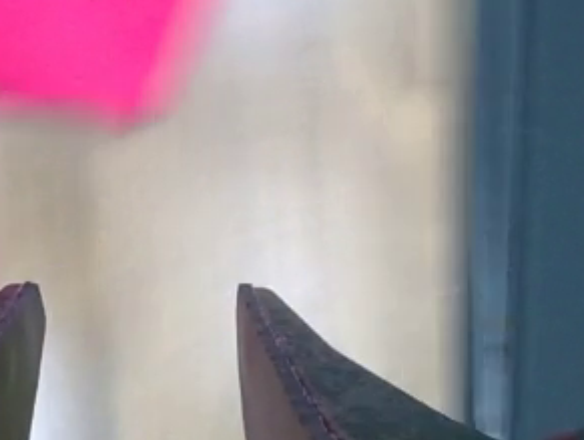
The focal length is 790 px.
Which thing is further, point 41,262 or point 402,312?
point 402,312

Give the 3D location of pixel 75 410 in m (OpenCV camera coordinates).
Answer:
(-0.068, 0.060, 0.239)

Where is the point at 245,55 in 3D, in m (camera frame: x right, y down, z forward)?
(-0.015, -0.051, 0.244)

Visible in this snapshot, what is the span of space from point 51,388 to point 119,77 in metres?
0.10

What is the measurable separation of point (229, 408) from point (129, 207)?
73 mm

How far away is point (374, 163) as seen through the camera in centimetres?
26.0

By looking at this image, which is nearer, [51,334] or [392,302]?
[51,334]

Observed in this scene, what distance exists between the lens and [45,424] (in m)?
0.24

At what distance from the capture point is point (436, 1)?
0.26 metres

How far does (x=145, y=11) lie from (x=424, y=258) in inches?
4.73

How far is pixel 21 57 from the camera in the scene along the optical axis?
221 millimetres

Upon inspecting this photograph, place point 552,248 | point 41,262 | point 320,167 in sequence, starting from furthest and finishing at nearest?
point 552,248
point 320,167
point 41,262

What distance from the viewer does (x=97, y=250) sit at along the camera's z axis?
9.31 inches

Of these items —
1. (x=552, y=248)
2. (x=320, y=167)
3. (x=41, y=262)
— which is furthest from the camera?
(x=552, y=248)

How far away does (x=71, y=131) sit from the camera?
0.23m

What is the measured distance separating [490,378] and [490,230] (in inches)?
1.99

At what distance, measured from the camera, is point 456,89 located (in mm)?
265

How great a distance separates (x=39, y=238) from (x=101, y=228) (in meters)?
0.02

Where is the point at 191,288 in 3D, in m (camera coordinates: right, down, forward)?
(-0.032, 0.021, 0.246)

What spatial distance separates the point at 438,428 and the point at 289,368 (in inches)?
0.94

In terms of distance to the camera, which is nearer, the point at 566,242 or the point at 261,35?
the point at 261,35

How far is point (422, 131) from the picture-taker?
26.3 cm

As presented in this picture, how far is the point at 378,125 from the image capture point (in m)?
0.26
